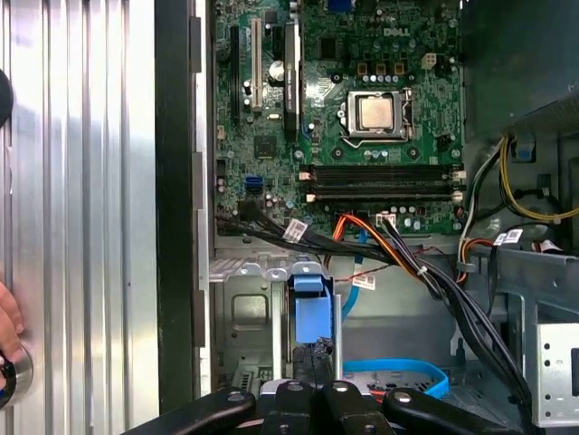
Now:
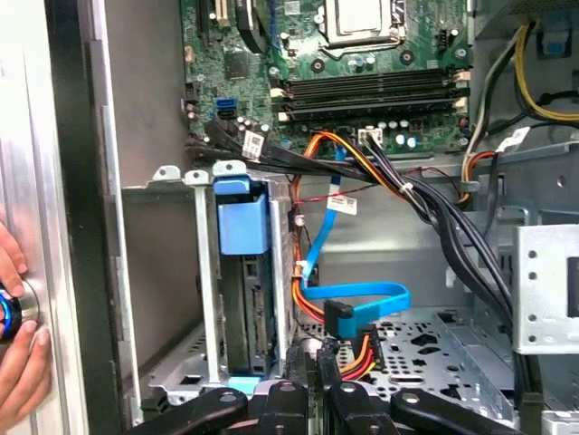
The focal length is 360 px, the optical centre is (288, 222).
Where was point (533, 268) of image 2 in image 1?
[547, 357]
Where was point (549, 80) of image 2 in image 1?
[521, 179]
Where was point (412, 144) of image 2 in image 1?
[417, 227]
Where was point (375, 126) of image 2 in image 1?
[389, 211]
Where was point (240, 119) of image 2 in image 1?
[268, 195]
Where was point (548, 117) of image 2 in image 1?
[529, 216]
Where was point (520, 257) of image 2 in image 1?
[538, 348]
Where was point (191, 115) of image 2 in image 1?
[221, 189]
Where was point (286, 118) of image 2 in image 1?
[312, 199]
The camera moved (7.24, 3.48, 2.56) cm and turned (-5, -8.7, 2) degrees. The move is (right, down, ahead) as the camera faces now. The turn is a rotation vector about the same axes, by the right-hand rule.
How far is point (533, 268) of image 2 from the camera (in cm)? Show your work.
Same point in image 1: (547, 357)
Lens distortion: small
With the camera's turn undone = (547, 357) rotated by (5, 8.7, -2) degrees = (636, 327)
Disparity in x = 636 - 533 = 103 px
Pixels from centre = 636 - 288 = 348 px
Depth = (focal length · move right - pixels from centre · move ahead) / disparity = (360 · 7.24 - 348 · 2.56) / 103 = (2606.4 - 890.88) / 103 = 1715.52 / 103 = 16.7 cm
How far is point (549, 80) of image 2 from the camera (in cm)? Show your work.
Same point in image 1: (521, 179)
Lens distortion: small
With the camera's turn undone = (521, 179) rotated by (5, 8.7, -2) degrees = (610, 129)
Disparity in x = 610 - 549 = 61 px
Pixels from centre = 610 - 288 = 322 px
Depth = (focal length · move right - pixels from centre · move ahead) / disparity = (360 · 7.24 - 322 · 2.56) / 61 = (2606.4 - 824.32) / 61 = 1782.08 / 61 = 29.2 cm
